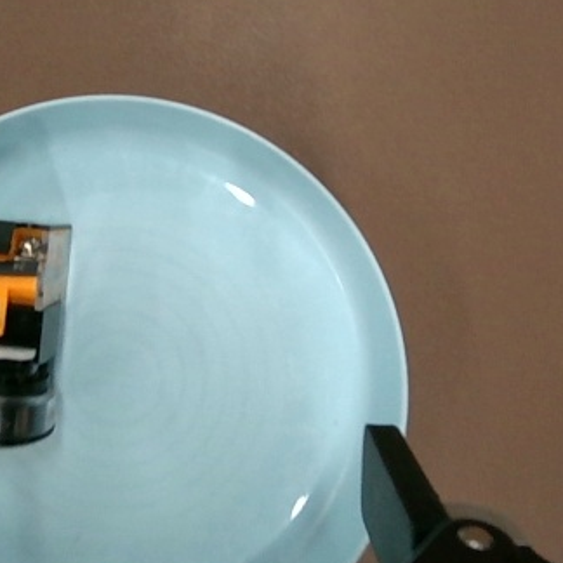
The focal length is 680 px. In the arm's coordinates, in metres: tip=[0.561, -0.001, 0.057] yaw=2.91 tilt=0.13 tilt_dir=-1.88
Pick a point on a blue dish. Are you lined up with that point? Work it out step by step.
Blue dish: pixel (230, 357)
Going straight down, the gripper lands at: (175, 400)
Offset right in the picture ≈ 0.018 m
Offset up in the picture ≈ 0.015 m
Picture right, in the arm's axes = (cos(yaw), sin(yaw)) = (cos(2.91), sin(2.91)) = (-0.973, 0.230)
Picture up, in the arm's axes = (-sin(yaw), cos(yaw)) = (-0.230, -0.973)
Move = offset right × picture right + offset up × picture up = 0.018 × (-0.973, 0.230) + 0.015 × (-0.230, -0.973) = (-0.021, -0.010) m
Target = tip + move = (0.561, -0.001) + (-0.021, -0.010) = (0.540, -0.011) m
Distance to move = √((-0.021)² + (-0.010)²) = 0.023 m
Lined up (within 0.02 m)? 0.023 ≥ 0.02, so no
